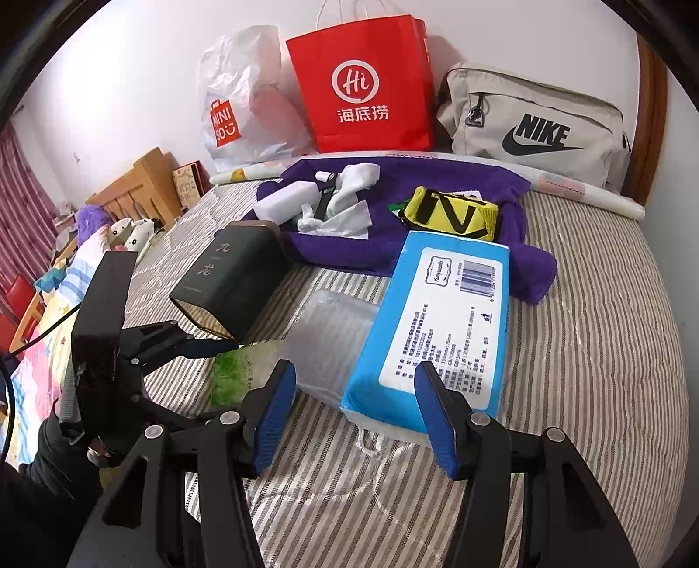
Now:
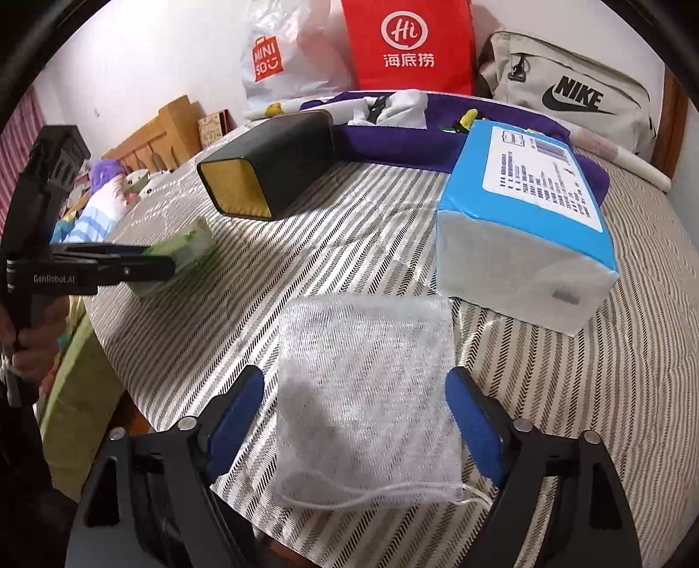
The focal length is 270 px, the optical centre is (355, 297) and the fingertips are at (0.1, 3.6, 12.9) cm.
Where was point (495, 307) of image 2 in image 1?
[404, 439]
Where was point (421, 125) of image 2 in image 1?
[365, 222]
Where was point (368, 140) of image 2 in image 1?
[315, 251]
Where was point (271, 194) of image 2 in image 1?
[233, 328]
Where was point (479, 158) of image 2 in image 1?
[390, 326]
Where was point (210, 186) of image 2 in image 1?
[183, 308]
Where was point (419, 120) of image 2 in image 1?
[364, 216]
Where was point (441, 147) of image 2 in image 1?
[381, 257]
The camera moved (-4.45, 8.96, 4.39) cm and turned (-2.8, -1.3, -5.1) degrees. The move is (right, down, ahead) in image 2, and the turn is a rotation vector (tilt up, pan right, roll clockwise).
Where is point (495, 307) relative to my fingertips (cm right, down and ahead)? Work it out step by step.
In image 1: (404, 439)
Lens distortion: too large to triangulate
Estimated depth ~ 12.8 cm
Right of the camera ~ 7.3 cm
Down from the camera ~ 0.5 cm
From the fingertips = (right, down, depth) - fingertips = (7.3, 0.5, 12.8) - (0.1, 3.6, 12.9) = (7.2, -3.1, -0.1) cm
Would the fingertips close on that exact spot? no
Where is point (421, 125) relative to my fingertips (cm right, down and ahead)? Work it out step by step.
In image 1: (365, 222)
Lens distortion: too large to triangulate
Estimated depth ~ 24.3 cm
Right of the camera ~ 7.2 cm
Down from the camera ~ -18.8 cm
From the fingertips = (right, down, depth) - fingertips = (7.2, -18.8, 24.3) - (0.1, 3.6, 12.9) = (7.1, -22.4, 11.4) cm
Would the fingertips close on that exact spot? no
